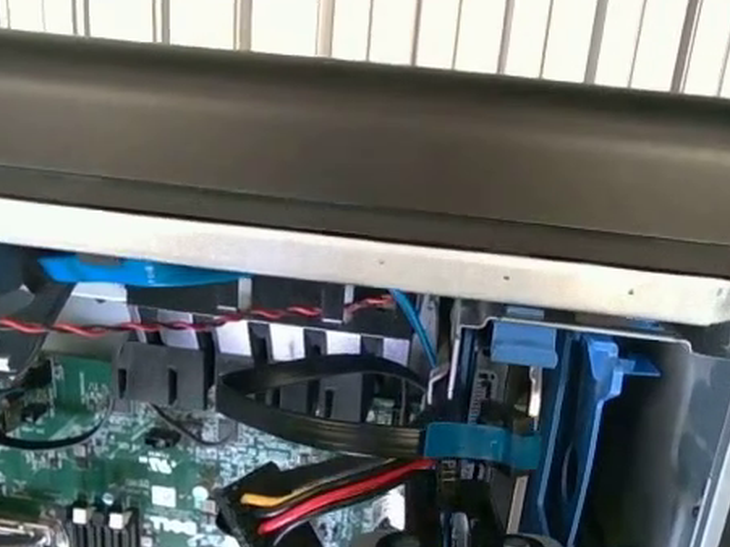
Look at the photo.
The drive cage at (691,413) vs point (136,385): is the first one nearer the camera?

Yes

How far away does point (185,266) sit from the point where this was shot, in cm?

16.3 centimetres, roughly.

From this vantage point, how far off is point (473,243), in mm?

It's 143 millimetres away.

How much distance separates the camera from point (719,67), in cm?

I'd say 28.4 centimetres.

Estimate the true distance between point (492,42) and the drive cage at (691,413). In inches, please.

Roughly 7.5 inches in a straight line.

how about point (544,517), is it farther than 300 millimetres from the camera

No

